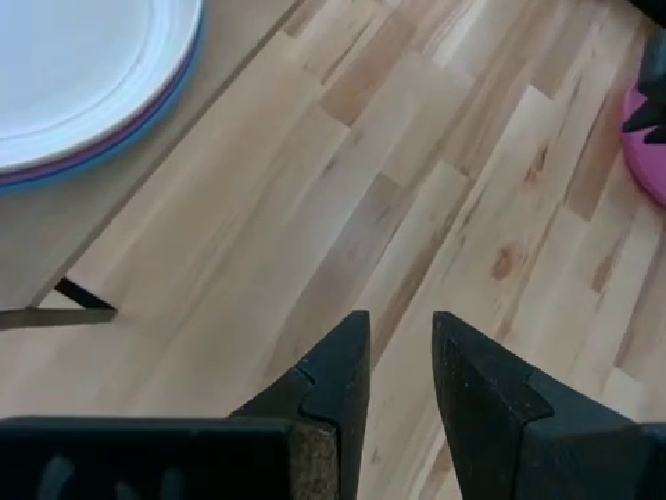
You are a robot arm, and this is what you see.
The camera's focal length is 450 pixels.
How far away from the viewer does the spot at pixel (444, 252) sit, in mm? about 423 millimeters
What's the 3D distance the spot at pixel (536, 185) to the spot at pixel (243, 111), in mm? about 304 millimeters
Need depth of the spot at pixel (74, 382) from the camera. Report lengths in mm. about 341 millimeters
Who's farther from the camera here, the spot at pixel (243, 111) or the spot at pixel (525, 407)? the spot at pixel (243, 111)
How far is it from the spot at pixel (444, 252) over to the spot at pixel (525, 407), in mm? about 372 millimeters
